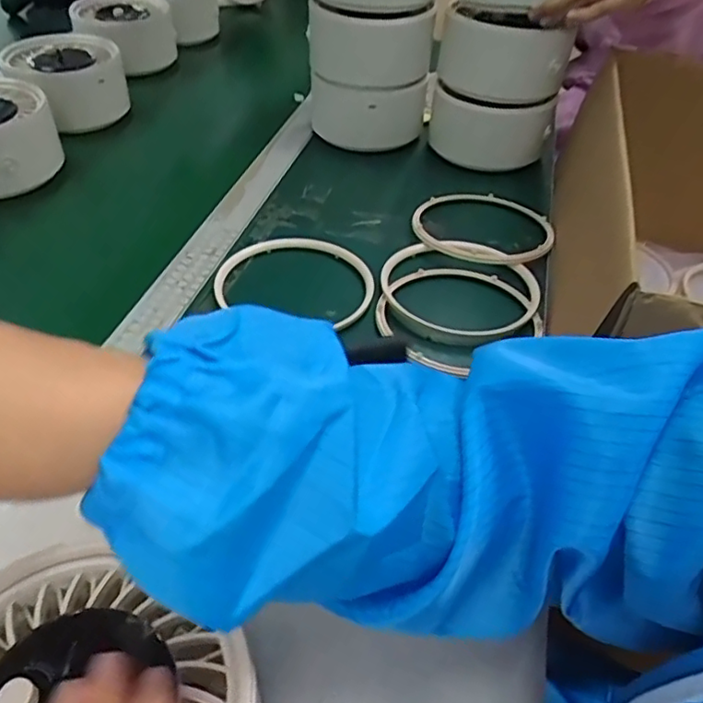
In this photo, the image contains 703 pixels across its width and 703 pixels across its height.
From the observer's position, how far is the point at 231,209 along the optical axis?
626 mm

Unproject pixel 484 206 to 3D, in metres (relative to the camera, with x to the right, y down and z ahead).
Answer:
(0.140, -0.153, 0.659)

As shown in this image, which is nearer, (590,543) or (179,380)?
(179,380)

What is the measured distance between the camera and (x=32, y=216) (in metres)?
0.703

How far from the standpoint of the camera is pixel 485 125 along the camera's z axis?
2.287 feet

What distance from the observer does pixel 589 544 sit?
0.772 ft

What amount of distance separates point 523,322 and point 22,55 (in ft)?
2.231

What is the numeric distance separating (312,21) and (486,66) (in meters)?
0.202

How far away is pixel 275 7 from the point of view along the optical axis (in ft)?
4.331

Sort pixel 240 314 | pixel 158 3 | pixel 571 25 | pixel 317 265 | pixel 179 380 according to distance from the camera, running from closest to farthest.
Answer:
pixel 179 380
pixel 240 314
pixel 317 265
pixel 571 25
pixel 158 3

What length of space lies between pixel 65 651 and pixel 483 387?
205mm

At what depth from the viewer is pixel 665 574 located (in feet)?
0.744

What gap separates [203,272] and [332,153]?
28.0cm

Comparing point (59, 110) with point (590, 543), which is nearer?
point (590, 543)

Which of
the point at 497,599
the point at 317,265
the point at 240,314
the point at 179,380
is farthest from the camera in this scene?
the point at 317,265

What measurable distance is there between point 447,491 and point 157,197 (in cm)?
78.4

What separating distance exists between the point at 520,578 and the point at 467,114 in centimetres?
55.7

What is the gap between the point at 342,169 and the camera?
723 mm

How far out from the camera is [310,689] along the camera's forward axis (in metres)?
0.301

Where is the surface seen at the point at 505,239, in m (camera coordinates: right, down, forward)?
(0.153, -0.111, 0.619)

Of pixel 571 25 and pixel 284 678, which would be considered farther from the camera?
pixel 571 25

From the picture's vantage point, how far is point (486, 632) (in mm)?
281

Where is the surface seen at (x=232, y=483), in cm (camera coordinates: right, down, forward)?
(-3.3, 3.7, 16.9)
